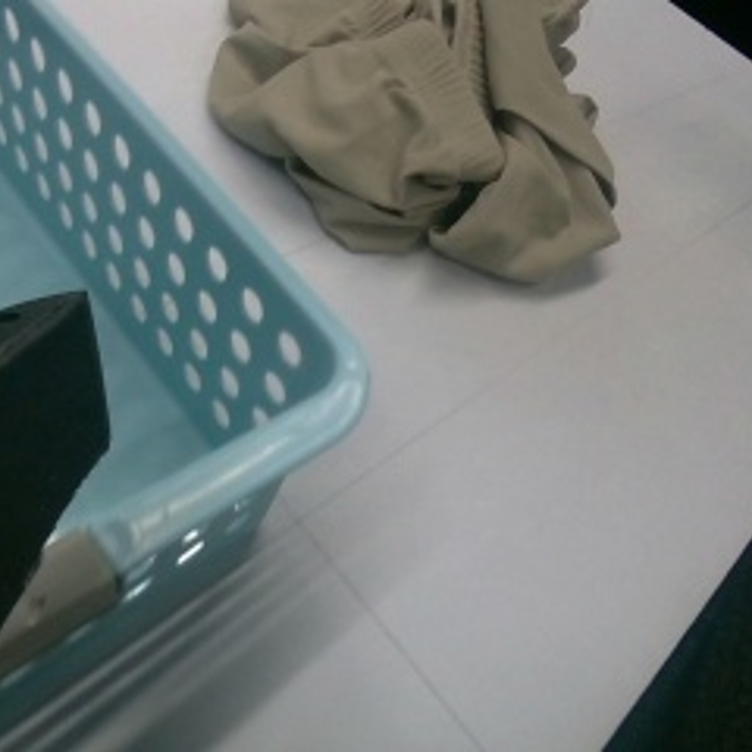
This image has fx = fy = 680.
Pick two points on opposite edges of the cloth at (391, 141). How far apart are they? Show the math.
Physical size: about 16.2 cm
Opposite edges: (239, 141), (596, 141)
Apparent size = 596 - 239 = 357 px
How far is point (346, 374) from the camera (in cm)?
14.2
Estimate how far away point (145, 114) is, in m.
0.169
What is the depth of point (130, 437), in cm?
20.8
